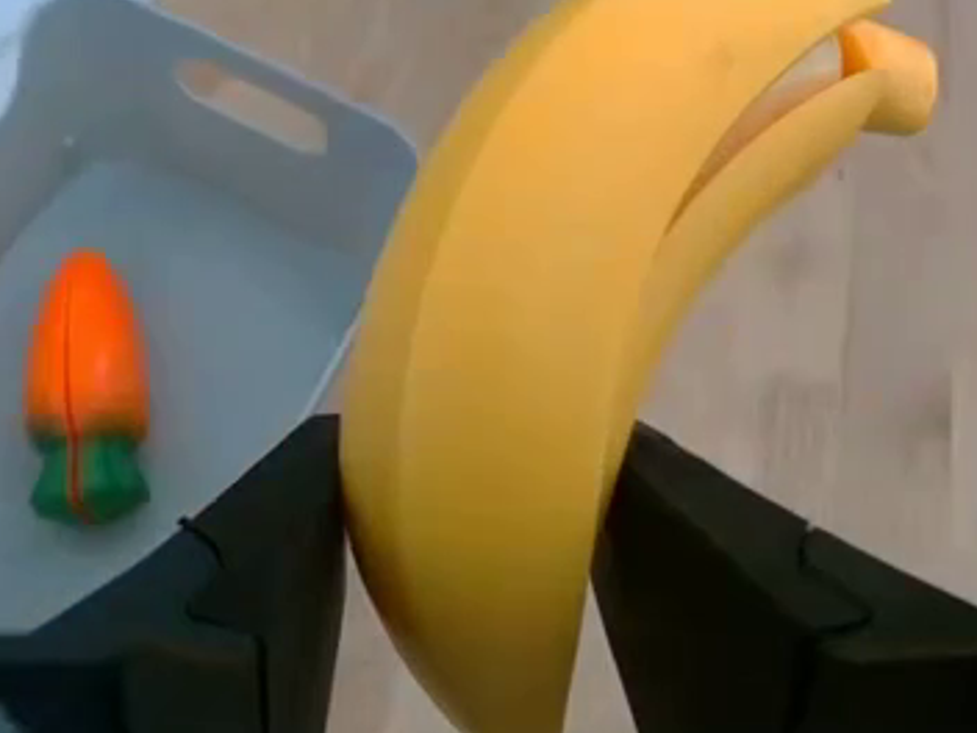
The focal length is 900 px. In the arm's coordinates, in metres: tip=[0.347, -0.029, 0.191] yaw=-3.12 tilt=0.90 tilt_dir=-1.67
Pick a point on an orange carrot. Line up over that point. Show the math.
Orange carrot: at (87, 373)
Spot straight below the gripper: (462, 446)
Offset right in the image ≈ -0.074 m
Offset up in the image ≈ 0.076 m
Image right, in the arm's axes = (cos(yaw), sin(yaw)) = (cos(-3.12), sin(-3.12)) = (-1.000, -0.022)
Image up, in the arm's axes = (-sin(yaw), cos(yaw)) = (0.022, -1.000)
Move = offset right × image right + offset up × image up = -0.074 × (-1.000, -0.022) + 0.076 × (0.022, -1.000) = (0.076, -0.074) m
Goal = tip + move = (0.347, -0.029) + (0.076, -0.074) = (0.423, -0.103) m
Length of the move = √(0.076² + (-0.074)²) = 0.106 m
Lined up to begin with (within 0.02 m)? 0.106 ≥ 0.02, so no
